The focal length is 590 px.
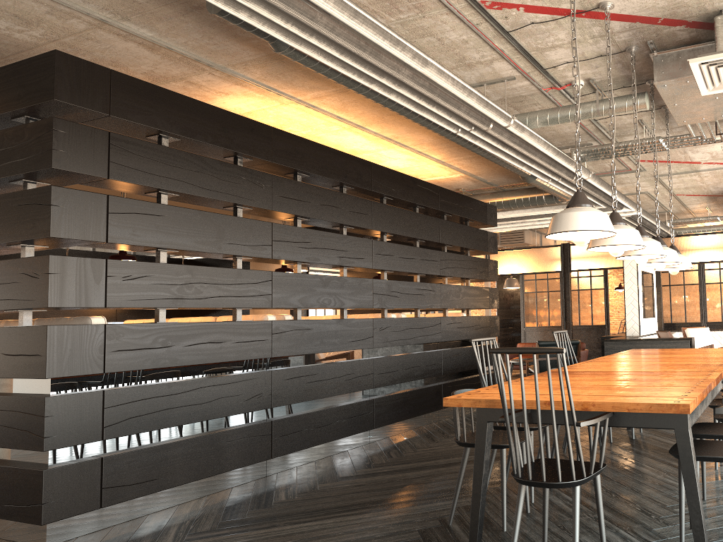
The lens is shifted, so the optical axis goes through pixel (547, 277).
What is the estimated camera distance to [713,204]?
1065 cm

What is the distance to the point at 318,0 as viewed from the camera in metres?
2.81

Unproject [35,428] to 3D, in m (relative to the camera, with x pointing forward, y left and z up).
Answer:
(3.18, 2.77, -0.82)

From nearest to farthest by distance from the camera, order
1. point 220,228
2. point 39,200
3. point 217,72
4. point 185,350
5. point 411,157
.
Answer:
point 39,200 < point 185,350 < point 220,228 < point 217,72 < point 411,157

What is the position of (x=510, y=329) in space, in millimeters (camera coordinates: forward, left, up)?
(19510, 1222, -1738)

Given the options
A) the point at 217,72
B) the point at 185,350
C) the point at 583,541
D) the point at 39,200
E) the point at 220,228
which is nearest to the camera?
the point at 583,541

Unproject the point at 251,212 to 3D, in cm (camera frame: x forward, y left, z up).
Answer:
(469, 236, 52)

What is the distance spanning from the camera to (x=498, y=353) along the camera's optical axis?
8.24 feet

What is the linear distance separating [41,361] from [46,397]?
20cm

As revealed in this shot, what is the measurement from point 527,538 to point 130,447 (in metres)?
2.53

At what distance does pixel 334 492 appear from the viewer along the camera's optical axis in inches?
159

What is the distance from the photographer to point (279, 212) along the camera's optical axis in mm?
4751

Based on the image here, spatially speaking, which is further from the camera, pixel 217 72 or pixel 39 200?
pixel 217 72

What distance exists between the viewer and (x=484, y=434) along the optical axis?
2.95 metres

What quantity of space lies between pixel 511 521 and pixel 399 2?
3.16 meters

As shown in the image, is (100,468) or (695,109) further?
(695,109)

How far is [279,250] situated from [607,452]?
3.16 meters

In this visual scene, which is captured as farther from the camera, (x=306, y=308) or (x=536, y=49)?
(x=306, y=308)

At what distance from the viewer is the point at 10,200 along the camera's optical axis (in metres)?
3.38

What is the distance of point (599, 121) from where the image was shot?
5.91 metres

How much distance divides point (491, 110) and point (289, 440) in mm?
3041

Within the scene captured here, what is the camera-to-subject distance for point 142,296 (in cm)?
367

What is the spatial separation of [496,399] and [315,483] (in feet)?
7.80
